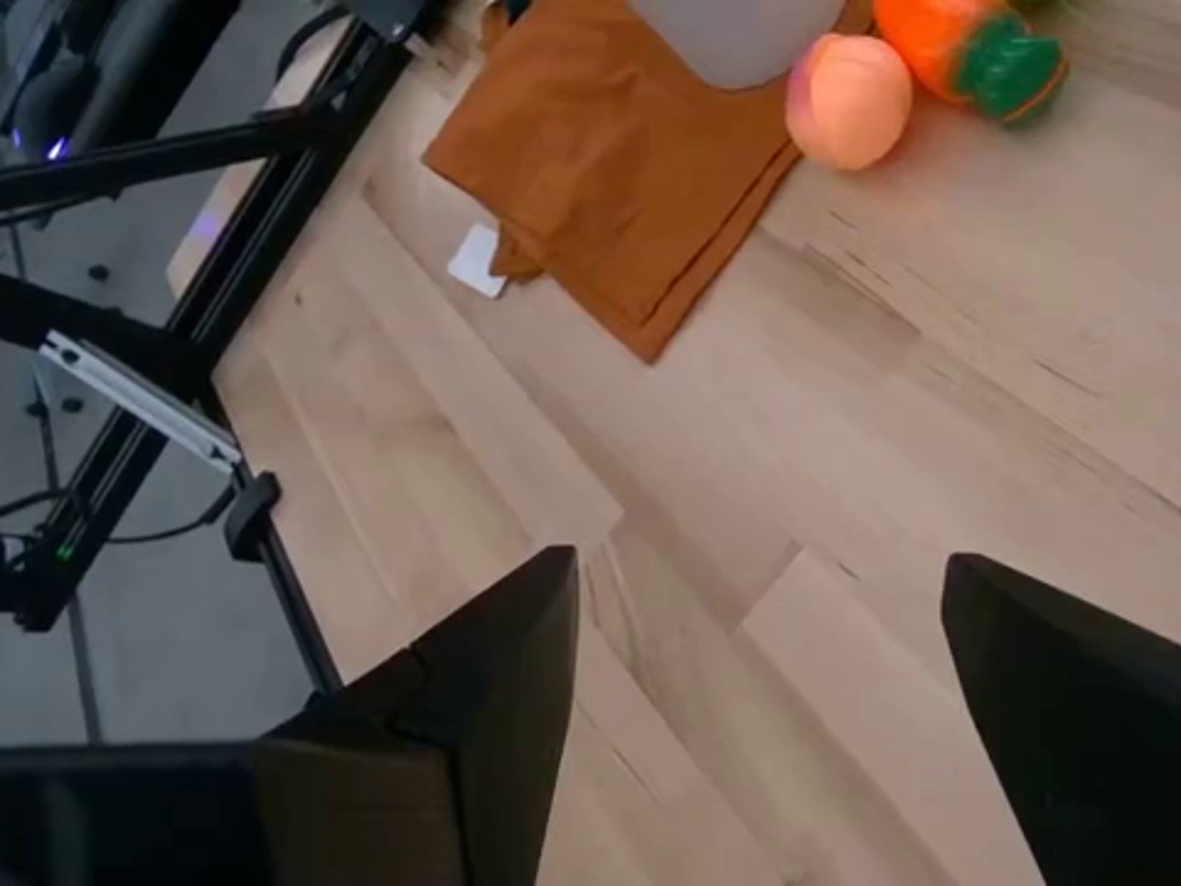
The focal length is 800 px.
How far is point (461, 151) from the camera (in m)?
0.466
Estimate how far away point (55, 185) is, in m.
0.507
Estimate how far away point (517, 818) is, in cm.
7.8
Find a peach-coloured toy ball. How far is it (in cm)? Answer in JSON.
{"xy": [850, 84], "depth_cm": 30.5}
